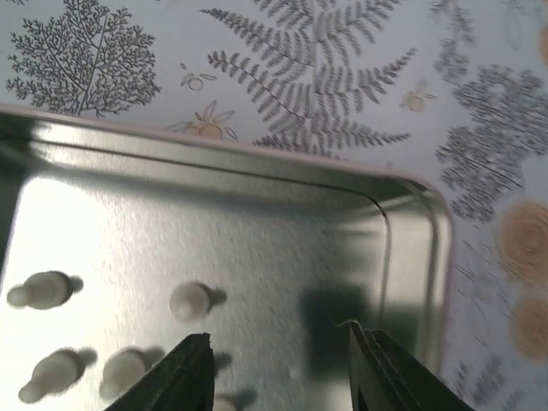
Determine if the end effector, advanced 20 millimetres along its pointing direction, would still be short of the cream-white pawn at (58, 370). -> yes
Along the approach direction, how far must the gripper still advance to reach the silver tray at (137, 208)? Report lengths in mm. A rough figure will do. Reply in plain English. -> About 76 millimetres along the axis.
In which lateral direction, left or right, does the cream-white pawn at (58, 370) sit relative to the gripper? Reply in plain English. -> Left for the cream-white pawn at (58, 370).
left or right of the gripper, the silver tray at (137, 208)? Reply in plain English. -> Left, as far as I can tell.
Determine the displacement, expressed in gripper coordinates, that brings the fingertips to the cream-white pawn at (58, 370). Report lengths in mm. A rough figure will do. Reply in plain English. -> Move the gripper 88 millimetres left, 45 millimetres down and 34 millimetres forward.
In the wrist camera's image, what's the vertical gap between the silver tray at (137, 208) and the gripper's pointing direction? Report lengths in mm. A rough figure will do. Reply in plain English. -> Go 4 millimetres up.
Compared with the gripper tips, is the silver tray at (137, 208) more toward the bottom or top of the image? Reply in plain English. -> The silver tray at (137, 208) is nearer the top of the image than the gripper tips.
